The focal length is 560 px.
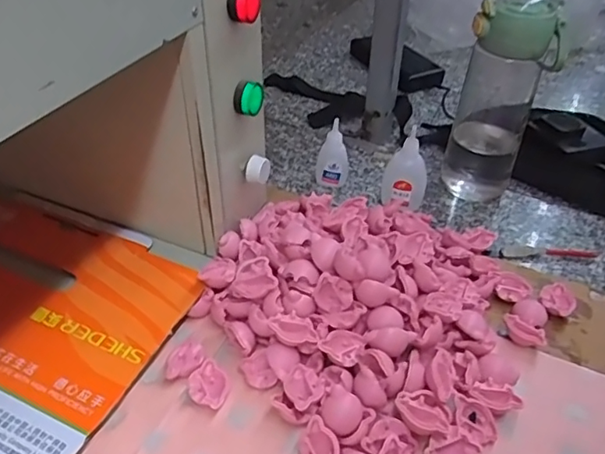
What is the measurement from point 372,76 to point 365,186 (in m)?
0.13

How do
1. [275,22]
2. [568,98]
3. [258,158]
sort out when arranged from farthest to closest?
1. [275,22]
2. [568,98]
3. [258,158]

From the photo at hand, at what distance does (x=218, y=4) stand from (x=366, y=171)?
294 mm

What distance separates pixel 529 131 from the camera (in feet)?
2.06

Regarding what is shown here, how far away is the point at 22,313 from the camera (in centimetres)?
44.5

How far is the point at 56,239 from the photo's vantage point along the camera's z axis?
505mm

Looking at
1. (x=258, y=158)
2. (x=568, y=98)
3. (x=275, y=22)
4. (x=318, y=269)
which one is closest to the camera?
(x=318, y=269)

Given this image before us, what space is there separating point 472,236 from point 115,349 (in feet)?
1.10

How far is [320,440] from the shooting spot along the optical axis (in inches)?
14.59

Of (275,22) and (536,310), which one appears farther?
(275,22)

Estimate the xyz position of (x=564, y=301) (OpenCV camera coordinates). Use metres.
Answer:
(0.221, 0.063, 0.473)

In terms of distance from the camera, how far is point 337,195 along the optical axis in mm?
604

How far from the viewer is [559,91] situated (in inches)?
29.28

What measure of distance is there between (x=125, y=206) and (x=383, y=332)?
256 mm

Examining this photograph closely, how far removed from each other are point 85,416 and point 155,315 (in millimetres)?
91

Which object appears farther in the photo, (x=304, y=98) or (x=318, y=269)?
(x=304, y=98)

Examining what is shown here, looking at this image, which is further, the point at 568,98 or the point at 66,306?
the point at 568,98

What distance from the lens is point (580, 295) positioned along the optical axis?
49.2 centimetres

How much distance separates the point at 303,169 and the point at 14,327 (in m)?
0.33

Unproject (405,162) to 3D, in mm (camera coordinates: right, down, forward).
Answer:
(102, -64, 557)

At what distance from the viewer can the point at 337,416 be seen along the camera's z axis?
14.77 inches

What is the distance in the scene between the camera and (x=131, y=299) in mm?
453

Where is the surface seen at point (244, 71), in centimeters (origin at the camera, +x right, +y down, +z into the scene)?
(-4.7, -12.7, 45.9)
